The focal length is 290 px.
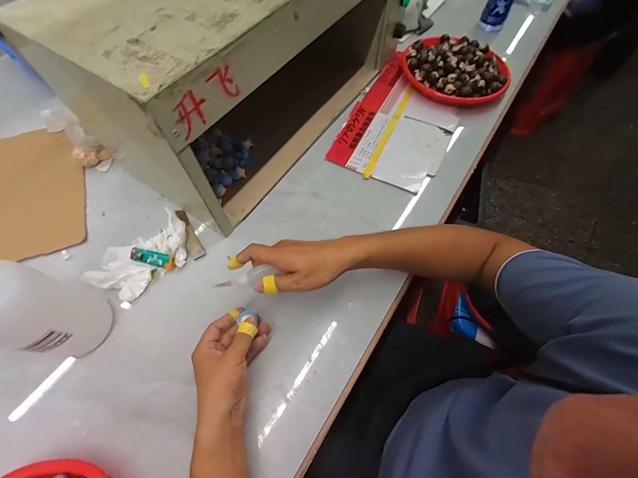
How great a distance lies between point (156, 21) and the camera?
1.128ft

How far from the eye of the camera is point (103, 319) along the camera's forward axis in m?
0.441

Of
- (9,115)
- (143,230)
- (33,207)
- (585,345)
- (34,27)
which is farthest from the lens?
(9,115)

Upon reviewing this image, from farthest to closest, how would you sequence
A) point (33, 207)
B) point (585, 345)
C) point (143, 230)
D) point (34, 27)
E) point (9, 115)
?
point (9, 115) → point (33, 207) → point (143, 230) → point (34, 27) → point (585, 345)

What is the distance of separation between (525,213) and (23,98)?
1.833 meters

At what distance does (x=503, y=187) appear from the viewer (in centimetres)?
139.0

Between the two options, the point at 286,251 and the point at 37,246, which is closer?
the point at 286,251

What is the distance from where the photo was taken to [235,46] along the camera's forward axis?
0.333 m

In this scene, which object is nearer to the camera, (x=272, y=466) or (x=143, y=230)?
(x=272, y=466)

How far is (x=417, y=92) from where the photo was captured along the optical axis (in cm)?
66.5

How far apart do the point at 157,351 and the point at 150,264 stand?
0.474 feet

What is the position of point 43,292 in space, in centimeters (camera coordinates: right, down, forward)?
(-33.2, 6.5, 34.7)

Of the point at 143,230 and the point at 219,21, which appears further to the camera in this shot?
the point at 143,230

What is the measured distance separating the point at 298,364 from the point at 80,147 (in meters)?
0.590

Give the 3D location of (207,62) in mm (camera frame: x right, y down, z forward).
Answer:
(-123, -193, 316)

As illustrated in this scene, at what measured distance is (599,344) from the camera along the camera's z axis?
0.788 ft

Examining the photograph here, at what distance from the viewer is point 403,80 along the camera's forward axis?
2.235ft

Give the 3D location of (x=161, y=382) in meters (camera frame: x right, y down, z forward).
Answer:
(-0.227, 0.206, 0.415)

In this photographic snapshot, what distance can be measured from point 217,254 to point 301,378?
0.811ft

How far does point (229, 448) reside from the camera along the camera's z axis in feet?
1.078

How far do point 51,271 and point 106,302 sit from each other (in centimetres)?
12.5

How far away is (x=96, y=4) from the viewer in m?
0.360

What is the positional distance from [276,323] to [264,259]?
12.5 cm
